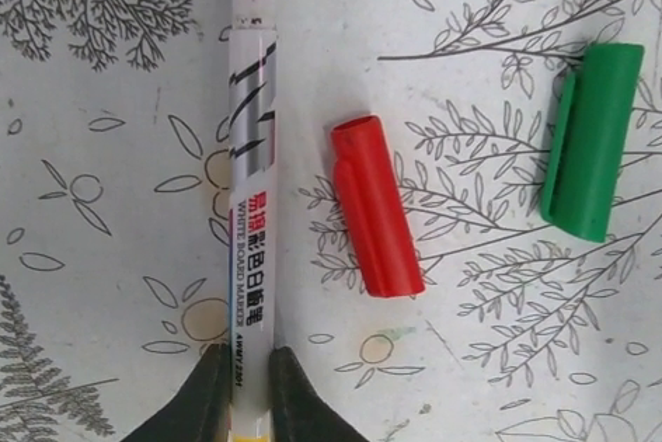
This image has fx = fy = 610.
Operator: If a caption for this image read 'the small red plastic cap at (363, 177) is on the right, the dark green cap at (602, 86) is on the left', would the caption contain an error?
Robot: yes
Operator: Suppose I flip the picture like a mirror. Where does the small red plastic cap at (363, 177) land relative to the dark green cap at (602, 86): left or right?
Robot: right
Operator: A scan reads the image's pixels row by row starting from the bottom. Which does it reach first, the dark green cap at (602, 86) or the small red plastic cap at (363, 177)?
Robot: the small red plastic cap
